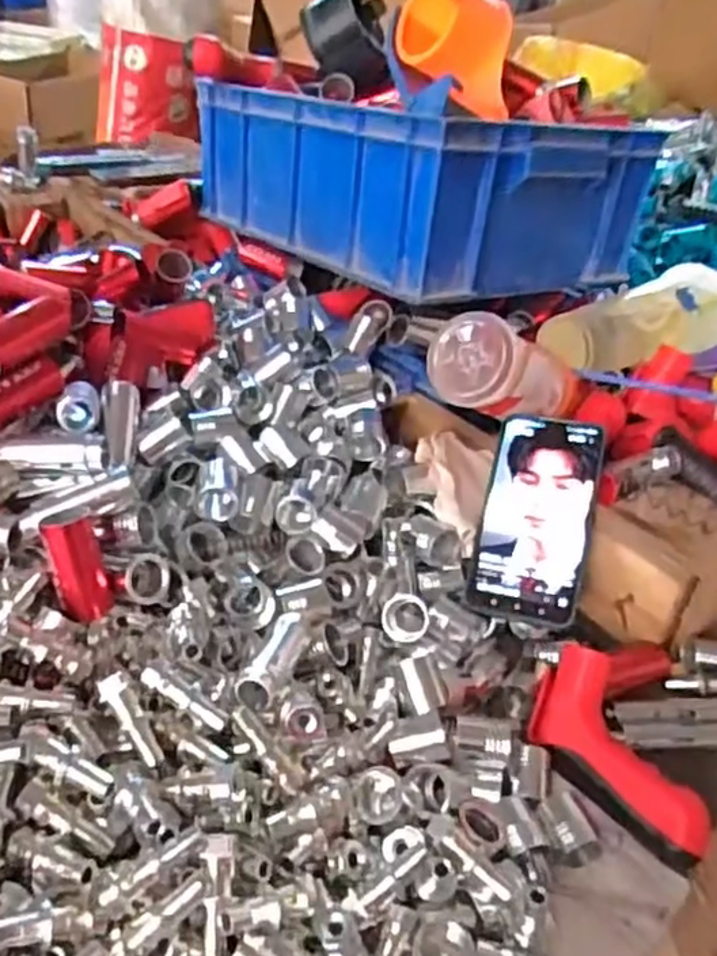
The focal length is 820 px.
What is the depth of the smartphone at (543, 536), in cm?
58.9
